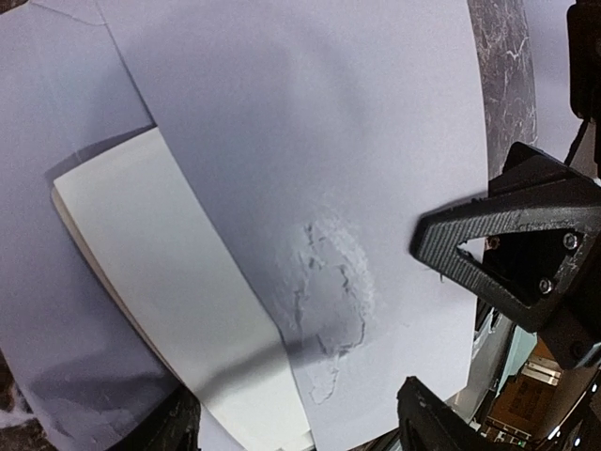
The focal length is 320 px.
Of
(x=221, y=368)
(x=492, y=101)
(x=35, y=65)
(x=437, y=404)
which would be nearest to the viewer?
(x=35, y=65)

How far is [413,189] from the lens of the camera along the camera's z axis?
0.095 m

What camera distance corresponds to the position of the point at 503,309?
0.108 m

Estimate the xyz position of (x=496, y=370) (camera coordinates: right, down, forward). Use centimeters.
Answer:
(46.7, 32.9, 58.7)

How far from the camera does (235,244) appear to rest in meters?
0.084

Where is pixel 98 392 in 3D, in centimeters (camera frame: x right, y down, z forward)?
(-5.5, 4.7, 7.1)

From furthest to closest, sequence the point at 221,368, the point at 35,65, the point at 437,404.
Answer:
the point at 221,368 > the point at 437,404 > the point at 35,65

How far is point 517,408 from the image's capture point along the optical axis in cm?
381.6

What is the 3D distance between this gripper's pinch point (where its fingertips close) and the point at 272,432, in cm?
3.9

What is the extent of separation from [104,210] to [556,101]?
0.645 m

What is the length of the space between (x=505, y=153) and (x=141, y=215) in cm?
33.6

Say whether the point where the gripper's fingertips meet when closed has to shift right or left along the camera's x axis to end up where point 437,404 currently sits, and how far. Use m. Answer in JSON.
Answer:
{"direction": "right", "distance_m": 0.036}

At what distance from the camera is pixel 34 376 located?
0.059 m

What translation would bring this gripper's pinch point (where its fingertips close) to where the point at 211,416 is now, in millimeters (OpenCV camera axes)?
(-30, 11, 3)

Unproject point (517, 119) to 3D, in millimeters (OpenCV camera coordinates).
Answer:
(266, -126, 302)

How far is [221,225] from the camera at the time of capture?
8.1 centimetres

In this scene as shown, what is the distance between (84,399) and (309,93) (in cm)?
10.5

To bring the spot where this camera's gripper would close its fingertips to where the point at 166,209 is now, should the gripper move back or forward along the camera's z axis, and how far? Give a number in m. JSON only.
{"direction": "back", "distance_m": 0.019}

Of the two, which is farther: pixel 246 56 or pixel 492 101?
pixel 492 101

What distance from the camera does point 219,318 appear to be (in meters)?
0.088

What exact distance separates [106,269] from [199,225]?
0.085 feet

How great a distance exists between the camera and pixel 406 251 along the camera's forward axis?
0.336ft

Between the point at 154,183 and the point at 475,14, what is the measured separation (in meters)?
0.265

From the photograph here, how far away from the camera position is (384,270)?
0.336ft

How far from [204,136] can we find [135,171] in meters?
0.018

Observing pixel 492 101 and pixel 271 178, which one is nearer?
pixel 271 178
